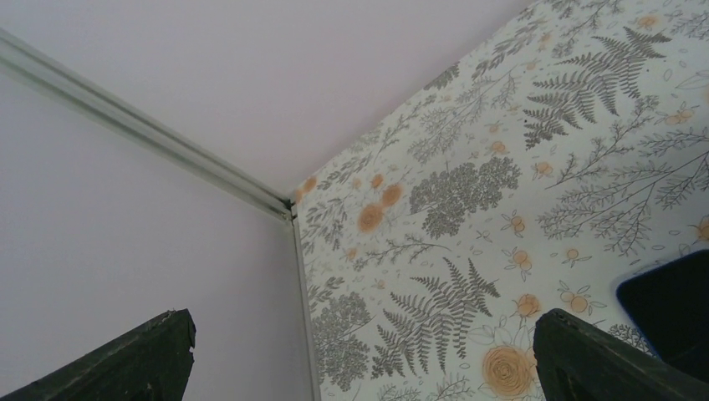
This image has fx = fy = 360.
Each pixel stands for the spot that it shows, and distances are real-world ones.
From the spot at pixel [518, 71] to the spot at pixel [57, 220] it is 51.7 cm.
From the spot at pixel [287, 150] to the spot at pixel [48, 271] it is 34.0 cm.
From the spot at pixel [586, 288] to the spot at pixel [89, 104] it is 55.8 cm.
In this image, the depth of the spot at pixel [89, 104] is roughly 43.0 cm.
